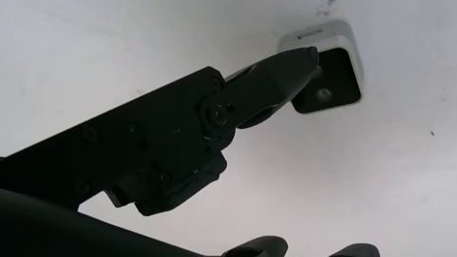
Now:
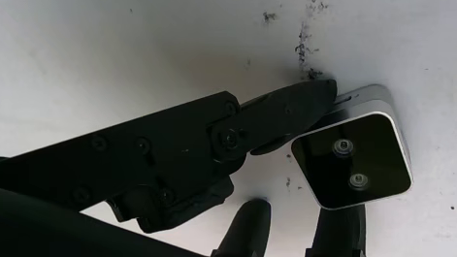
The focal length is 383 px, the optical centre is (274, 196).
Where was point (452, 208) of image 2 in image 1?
[432, 133]
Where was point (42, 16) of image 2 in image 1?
out of view
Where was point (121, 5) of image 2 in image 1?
out of view
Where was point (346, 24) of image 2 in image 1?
out of view
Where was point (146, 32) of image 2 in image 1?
out of view
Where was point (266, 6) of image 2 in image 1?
out of view
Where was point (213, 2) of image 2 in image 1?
out of view
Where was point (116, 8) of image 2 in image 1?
out of view
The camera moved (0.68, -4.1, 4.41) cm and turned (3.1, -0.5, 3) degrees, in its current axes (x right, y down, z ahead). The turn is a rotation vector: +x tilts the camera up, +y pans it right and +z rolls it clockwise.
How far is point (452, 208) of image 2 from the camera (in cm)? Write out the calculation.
In image 1: (432, 133)
Lens distortion: small
With the camera's turn undone = (432, 133) rotated by (-3.1, 0.5, -3) degrees = (432, 146)
Shift in y = 146 - 208 = -62 px
Pixels from centre = 146 - 196 = -50 px
Depth = (focal length × move down - pixels from centre × move ahead) / shift = (383 × (-4.1) - (-50) × 4.41) / (-62) = (-1570.3 - (-220.5)) / (-62) = -1349.8 / (-62) = 21.8 cm
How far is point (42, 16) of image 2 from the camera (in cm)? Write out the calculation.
In image 1: out of view, so can't triangulate
Depth by eye ≈ 14.1 cm
